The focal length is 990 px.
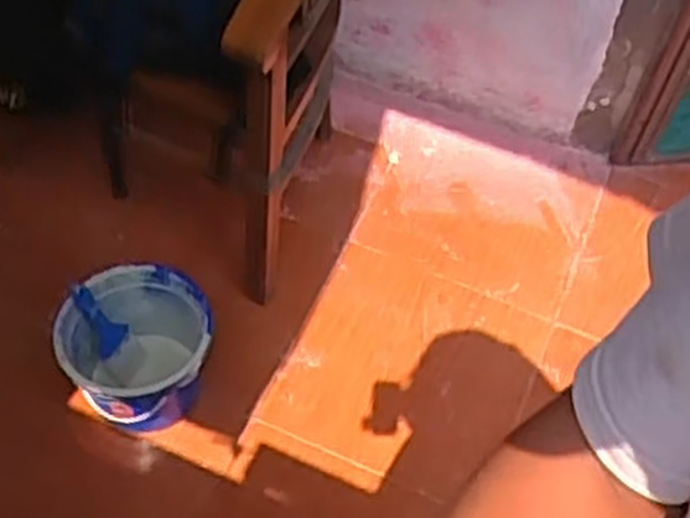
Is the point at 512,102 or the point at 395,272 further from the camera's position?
the point at 512,102

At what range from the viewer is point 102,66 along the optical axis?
1.530 m

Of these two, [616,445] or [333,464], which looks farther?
[333,464]

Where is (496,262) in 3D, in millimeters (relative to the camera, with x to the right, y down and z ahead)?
(293, 6, 1916)

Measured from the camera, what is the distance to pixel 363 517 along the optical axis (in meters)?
1.607

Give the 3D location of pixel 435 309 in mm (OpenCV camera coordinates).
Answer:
(168, 93, 1834)

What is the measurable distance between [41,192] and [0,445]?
17.99 inches

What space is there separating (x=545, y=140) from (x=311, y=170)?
493 millimetres

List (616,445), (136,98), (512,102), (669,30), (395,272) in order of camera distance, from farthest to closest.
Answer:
(512,102) > (395,272) > (669,30) > (136,98) > (616,445)

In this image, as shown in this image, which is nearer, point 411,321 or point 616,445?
point 616,445

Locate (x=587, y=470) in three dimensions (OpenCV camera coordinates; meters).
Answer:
(0.085, 0.074, 0.348)

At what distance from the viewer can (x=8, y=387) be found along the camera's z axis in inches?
69.91

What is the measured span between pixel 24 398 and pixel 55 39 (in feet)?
2.117

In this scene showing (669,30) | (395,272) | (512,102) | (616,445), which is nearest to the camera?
(616,445)

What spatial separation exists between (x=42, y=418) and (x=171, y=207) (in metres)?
0.435

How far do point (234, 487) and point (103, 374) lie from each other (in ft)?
0.953

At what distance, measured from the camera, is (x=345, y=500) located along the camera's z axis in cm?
161.3

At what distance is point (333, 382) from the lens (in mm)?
1746

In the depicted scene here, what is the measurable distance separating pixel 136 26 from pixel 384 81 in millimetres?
795

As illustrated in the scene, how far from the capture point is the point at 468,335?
180.2 centimetres

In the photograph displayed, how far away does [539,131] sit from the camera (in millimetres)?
2068

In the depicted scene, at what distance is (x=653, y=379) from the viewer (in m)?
0.314

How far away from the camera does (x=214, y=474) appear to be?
5.351 feet
